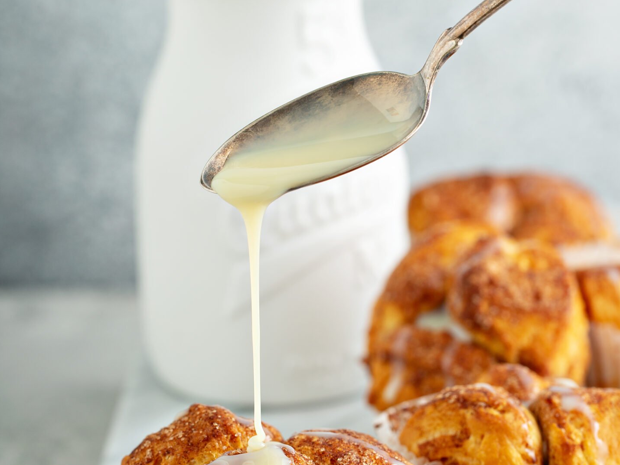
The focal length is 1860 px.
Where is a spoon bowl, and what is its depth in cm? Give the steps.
Location: (322, 134)
Opposite edges: (200, 181), (429, 92)
Size in pixels = sqrt((429 - 200)**2 + (181 - 92)**2) = 246 px
True size ~ 5.9 cm
Depth = focal length * true size / size in pixels = 1860 * 5.9 / 246 = 44.6 cm
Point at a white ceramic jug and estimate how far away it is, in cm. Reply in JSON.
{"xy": [310, 233], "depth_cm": 57.0}
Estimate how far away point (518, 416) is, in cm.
45.6
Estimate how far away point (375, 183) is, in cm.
58.1
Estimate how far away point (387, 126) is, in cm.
45.1
